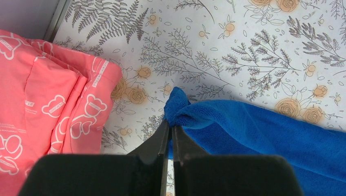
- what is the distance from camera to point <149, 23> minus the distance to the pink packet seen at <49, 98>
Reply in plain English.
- With the pink packet seen at <49, 98> set to zero depth, point <149, 23> sits at 4.7 cm.
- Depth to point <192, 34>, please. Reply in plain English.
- Seen from the camera, point <192, 34> lies at a depth of 26.6 cm.
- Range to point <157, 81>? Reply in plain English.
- In camera coordinates, point <157, 81> has a depth of 28.0 cm.
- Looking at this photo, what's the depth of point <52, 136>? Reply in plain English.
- The z-distance from the camera to point <52, 136> is 23.1 cm.
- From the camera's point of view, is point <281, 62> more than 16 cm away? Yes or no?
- Yes
